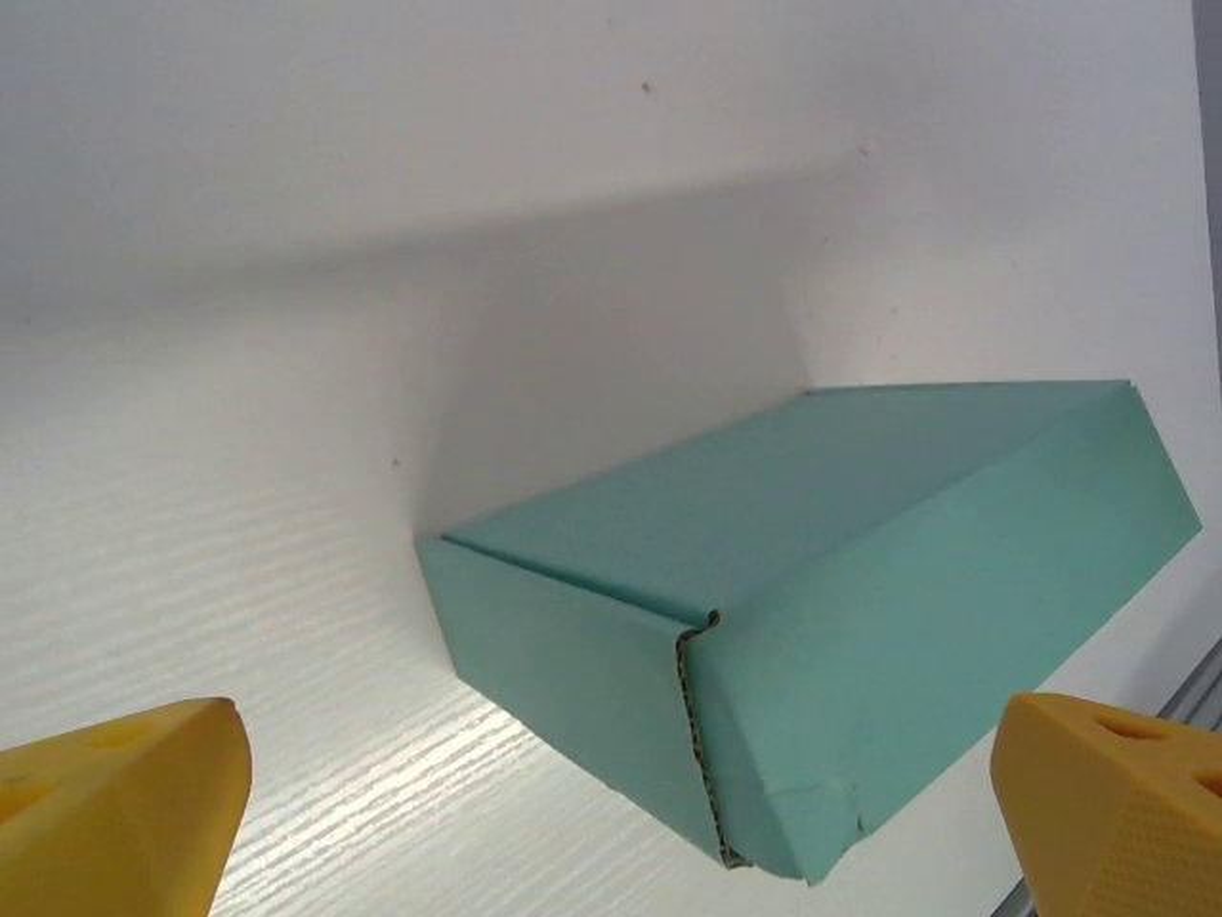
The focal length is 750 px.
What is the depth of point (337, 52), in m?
0.172
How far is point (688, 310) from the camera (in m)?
0.234
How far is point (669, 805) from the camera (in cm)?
12.3
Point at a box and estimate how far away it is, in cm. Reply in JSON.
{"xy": [802, 650], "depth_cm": 11.3}
